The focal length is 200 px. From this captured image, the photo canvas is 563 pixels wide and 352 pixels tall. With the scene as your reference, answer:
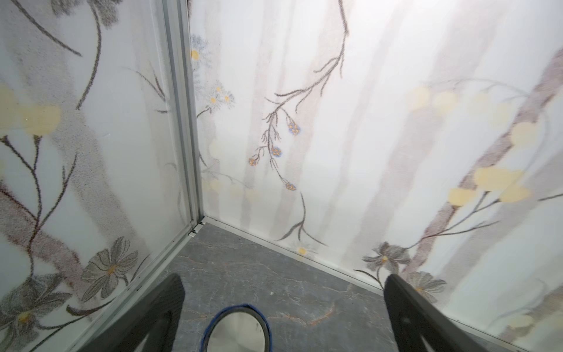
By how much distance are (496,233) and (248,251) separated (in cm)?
49.5

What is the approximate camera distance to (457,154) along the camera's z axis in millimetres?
318

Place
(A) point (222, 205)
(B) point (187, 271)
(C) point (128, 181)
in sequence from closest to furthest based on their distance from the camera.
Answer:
(C) point (128, 181) → (B) point (187, 271) → (A) point (222, 205)

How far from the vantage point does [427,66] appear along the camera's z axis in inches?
10.93

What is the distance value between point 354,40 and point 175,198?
47.5cm

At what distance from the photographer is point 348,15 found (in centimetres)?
27.5

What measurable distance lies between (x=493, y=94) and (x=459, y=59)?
0.222 feet

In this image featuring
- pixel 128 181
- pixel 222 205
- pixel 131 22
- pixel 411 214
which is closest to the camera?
pixel 131 22

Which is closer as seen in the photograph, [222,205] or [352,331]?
[352,331]

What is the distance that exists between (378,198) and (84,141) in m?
0.490

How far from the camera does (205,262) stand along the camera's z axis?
43.8 cm

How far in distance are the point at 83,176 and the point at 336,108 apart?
0.401m

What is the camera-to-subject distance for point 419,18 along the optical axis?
25.8 centimetres

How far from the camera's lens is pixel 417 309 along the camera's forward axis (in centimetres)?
7.1

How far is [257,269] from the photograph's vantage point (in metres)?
0.451

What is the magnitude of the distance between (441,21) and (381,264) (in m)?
0.434

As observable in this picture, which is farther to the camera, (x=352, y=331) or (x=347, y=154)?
(x=352, y=331)

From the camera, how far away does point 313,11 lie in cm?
28.3

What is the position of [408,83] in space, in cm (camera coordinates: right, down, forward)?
(18.2, -12.6, 29.3)

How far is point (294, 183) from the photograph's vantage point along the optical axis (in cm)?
42.6

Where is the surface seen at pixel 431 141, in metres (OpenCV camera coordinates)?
(0.236, -0.050, 0.319)

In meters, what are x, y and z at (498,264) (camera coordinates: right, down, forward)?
(0.412, 0.165, 0.381)

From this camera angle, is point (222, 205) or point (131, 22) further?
point (222, 205)
